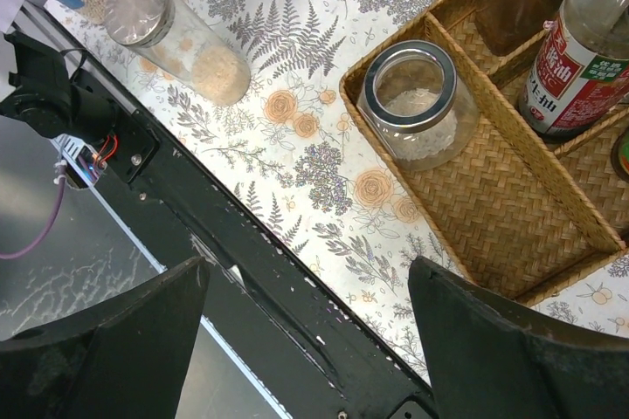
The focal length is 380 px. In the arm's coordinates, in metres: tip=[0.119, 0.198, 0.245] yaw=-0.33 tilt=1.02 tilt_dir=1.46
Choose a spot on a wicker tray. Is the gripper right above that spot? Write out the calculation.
Wicker tray: pixel (535, 216)
Spot straight below the gripper: (392, 257)
Gap right in the image ≈ 0.127 m
Gap up in the image ≈ 0.035 m
Image right, in the arm's axes = (cos(yaw), sin(yaw)) = (cos(-0.33), sin(-0.33)) = (0.946, -0.324)
Image up, in the arm's axes = (-sin(yaw), cos(yaw)) = (0.324, 0.946)
Move = gap right × image right + gap up × image up = 0.127 × (0.946, -0.324) + 0.035 × (0.324, 0.946) = (0.131, -0.008) m
New position = tip + move = (0.119, 0.198) + (0.131, -0.008) = (0.250, 0.190) m
Distance to move = √(0.131² + (-0.008)²) = 0.131 m
Lined up (within 0.02 m)? 0.131 ≥ 0.02, so no
